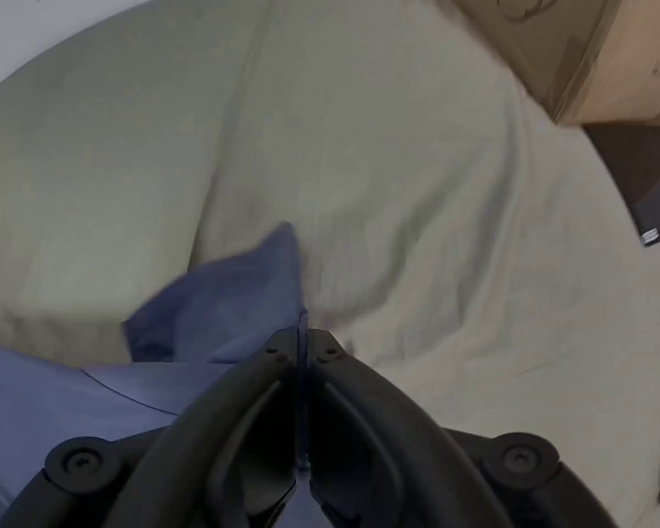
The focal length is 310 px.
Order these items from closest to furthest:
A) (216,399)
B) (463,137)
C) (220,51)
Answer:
(216,399)
(463,137)
(220,51)

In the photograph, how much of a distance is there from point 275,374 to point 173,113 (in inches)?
13.46

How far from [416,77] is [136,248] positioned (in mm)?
347

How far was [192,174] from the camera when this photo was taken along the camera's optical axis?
10.72 inches

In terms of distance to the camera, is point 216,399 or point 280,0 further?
point 280,0

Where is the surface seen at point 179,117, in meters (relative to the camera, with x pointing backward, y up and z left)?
(-0.299, 0.163, 0.172)

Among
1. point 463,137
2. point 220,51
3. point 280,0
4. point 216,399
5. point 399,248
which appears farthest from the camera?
point 280,0

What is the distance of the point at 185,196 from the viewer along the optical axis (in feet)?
0.869

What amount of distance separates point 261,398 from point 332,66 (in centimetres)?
35.5

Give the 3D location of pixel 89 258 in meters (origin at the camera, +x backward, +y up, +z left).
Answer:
(-0.249, -0.006, 0.235)

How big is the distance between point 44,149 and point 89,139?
110mm

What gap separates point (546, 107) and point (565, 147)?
57mm

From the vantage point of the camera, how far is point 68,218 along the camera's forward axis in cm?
26.5

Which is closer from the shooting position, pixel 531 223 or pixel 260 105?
pixel 531 223

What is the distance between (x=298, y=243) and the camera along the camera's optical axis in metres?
0.246

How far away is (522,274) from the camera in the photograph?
0.231 meters

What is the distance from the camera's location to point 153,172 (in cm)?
27.7

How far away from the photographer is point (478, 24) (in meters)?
0.339

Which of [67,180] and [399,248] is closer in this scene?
[399,248]

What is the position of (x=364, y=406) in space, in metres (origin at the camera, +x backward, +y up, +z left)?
(-0.072, -0.035, -0.009)

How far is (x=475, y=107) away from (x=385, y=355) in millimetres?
265

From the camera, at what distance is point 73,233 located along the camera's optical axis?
25.8 centimetres

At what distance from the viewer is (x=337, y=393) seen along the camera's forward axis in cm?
7.9
